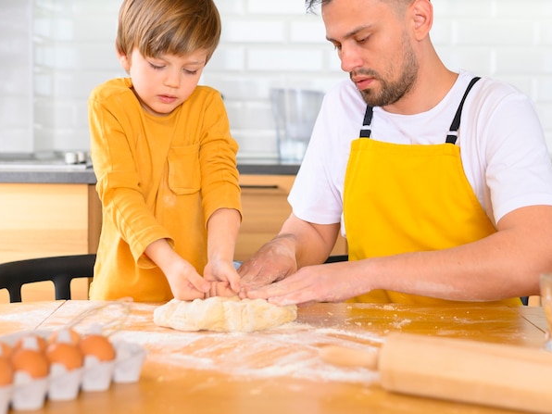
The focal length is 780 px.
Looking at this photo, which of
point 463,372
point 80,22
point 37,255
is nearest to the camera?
point 463,372

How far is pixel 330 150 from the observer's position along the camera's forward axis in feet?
6.33

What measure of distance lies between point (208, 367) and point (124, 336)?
223 mm

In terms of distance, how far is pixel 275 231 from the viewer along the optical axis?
115 inches

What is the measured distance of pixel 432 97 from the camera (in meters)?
1.82

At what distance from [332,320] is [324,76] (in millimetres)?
2258

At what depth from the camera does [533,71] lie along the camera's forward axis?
3458 millimetres

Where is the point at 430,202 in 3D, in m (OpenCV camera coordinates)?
(0.34, -0.01, 1.72)

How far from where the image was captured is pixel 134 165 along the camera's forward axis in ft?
5.63

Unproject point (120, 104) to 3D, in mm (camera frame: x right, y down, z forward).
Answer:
(-344, -228, 1724)

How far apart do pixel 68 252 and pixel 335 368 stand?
6.17 ft

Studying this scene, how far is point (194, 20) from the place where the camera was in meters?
1.63

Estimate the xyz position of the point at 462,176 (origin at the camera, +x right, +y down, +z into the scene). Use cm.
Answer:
(41, -7, 170)

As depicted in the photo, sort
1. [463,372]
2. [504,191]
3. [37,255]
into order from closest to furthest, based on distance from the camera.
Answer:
[463,372], [504,191], [37,255]

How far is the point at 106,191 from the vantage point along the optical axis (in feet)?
5.31

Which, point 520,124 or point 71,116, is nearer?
point 520,124

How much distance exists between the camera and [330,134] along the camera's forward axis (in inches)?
76.0

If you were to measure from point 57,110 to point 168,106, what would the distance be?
6.15 ft

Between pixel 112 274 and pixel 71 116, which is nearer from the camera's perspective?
pixel 112 274

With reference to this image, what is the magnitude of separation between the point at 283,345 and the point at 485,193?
0.75m

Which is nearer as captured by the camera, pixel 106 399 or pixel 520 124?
pixel 106 399

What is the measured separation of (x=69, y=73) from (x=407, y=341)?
111 inches

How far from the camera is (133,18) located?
165 cm
